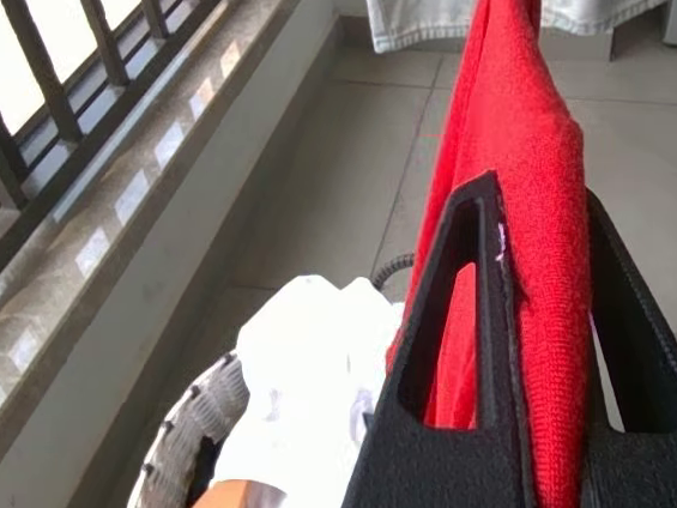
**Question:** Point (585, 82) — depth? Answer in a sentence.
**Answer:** The camera sees point (585, 82) at a depth of 1.56 metres.

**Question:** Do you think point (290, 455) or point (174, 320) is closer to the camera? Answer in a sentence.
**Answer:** Of point (290, 455) and point (174, 320), nearest the camera position is point (290, 455).

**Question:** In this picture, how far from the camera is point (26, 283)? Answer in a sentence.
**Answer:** Along the camera's viewing axis, point (26, 283) is 0.94 metres out.

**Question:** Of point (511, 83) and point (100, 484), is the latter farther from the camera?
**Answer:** yes

